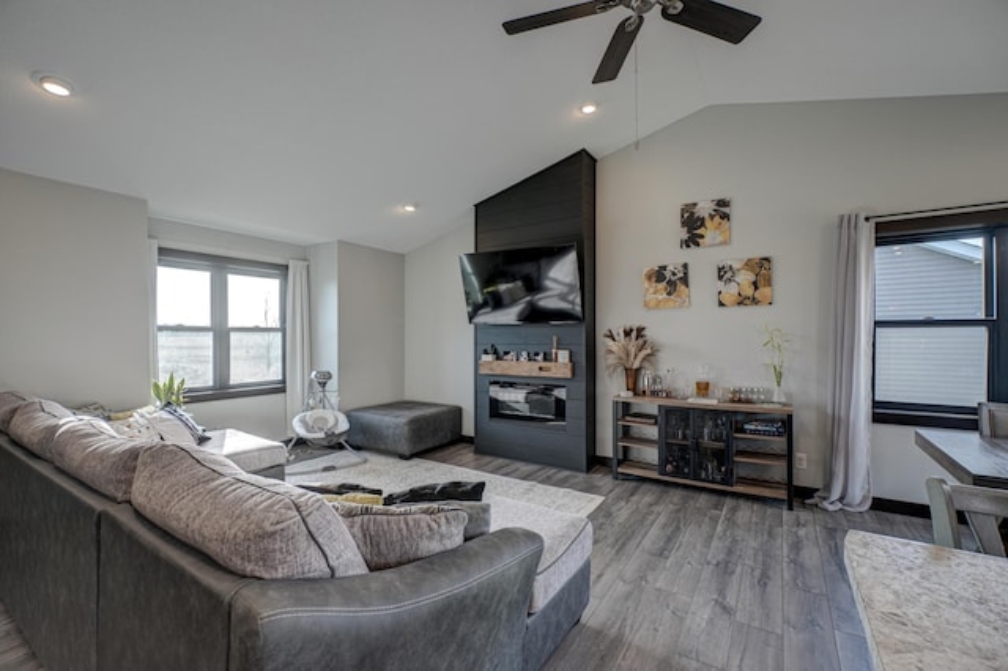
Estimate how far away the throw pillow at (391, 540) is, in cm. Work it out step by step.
Edge pixels: (337, 512), (468, 517)
True size ≈ 37.3 cm
Size in pixels = √((468 − 337)² + (517 − 512)²) = 131 px
Focal length ≈ 430 px
Depth = focal length × true size ÷ size in pixels = 430 × 37.3 ÷ 131 = 122.4 cm
